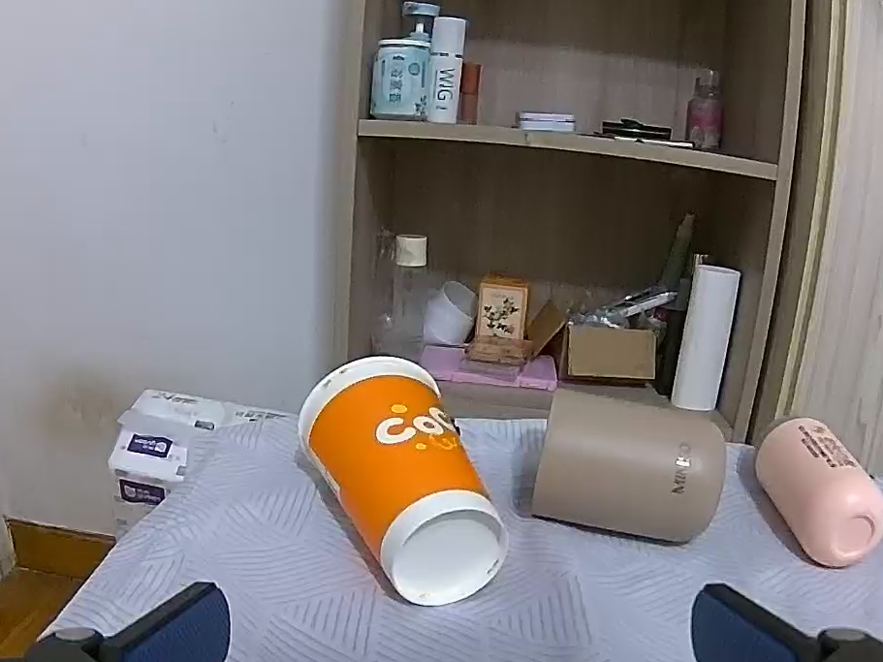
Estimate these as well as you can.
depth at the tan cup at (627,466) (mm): 392
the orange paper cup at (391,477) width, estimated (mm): 72
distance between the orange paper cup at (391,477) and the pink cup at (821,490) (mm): 255
